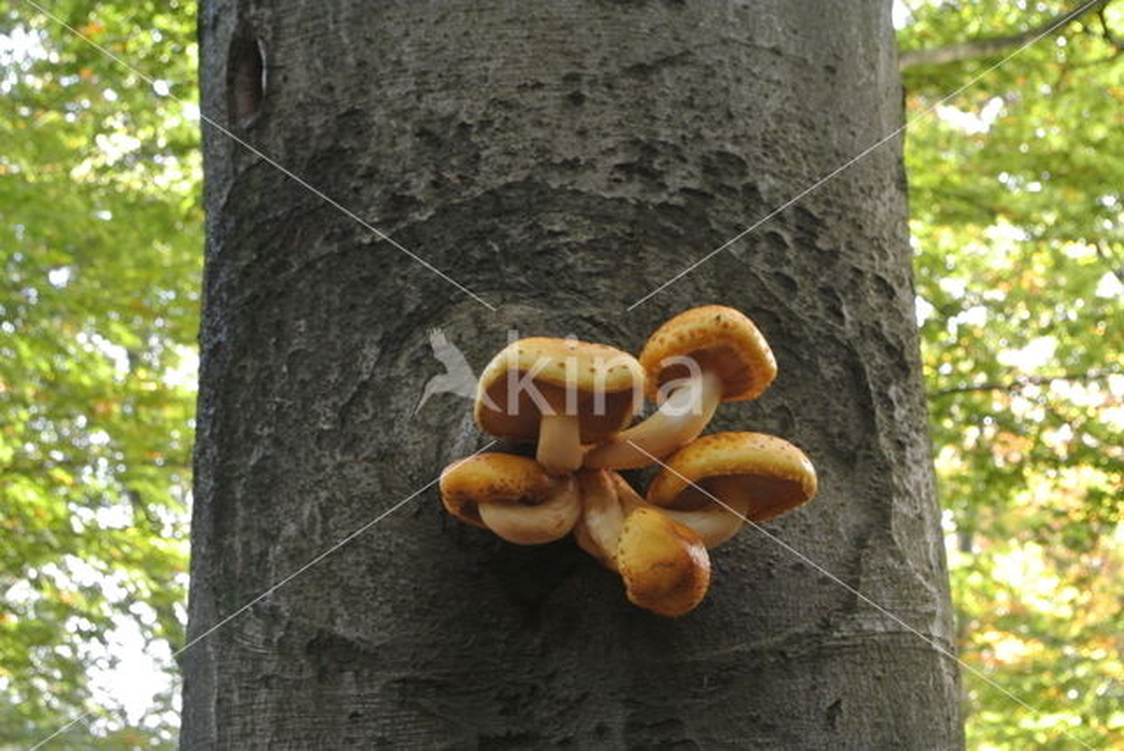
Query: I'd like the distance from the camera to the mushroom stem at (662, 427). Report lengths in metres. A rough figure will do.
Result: 0.89 m
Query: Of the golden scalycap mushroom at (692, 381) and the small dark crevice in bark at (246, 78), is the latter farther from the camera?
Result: Yes
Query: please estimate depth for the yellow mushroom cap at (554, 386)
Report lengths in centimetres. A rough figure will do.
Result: 84 cm
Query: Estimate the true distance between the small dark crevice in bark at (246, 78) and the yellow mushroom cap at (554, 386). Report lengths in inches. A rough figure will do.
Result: 15 in
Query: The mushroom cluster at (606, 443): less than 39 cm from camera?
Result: No
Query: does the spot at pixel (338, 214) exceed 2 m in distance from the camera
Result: No
